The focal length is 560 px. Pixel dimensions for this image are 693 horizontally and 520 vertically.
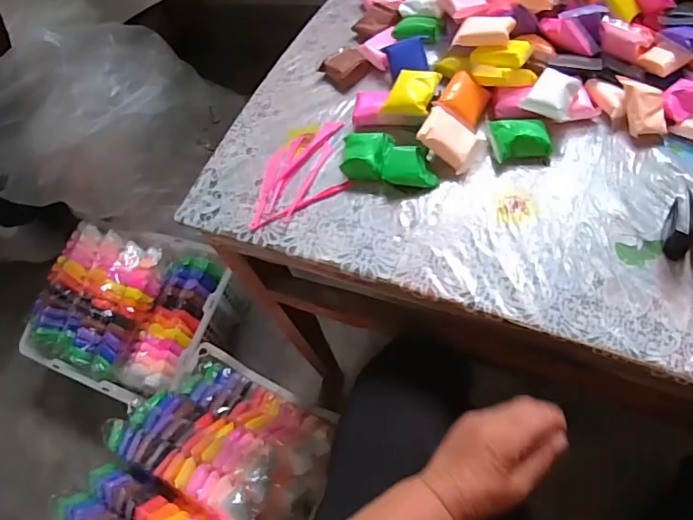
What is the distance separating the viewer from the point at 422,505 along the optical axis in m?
0.385

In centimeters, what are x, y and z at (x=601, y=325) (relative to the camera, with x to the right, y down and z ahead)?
(21.5, 5.1, 43.8)

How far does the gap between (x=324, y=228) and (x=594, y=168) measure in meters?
0.273

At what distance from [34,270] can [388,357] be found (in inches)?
47.04

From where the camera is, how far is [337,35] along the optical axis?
2.285 feet

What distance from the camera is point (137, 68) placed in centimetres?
111.3

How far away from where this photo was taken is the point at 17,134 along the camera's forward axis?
1.065 meters

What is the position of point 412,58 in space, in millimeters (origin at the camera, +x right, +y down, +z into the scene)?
(65, -225, 591)

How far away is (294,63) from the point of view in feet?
2.264

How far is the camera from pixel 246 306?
120.7cm

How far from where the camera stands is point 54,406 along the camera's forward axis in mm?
1220

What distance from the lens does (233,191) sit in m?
0.594

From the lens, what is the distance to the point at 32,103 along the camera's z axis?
1.033m

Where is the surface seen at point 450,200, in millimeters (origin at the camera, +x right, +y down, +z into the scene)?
(98, -58, 528)
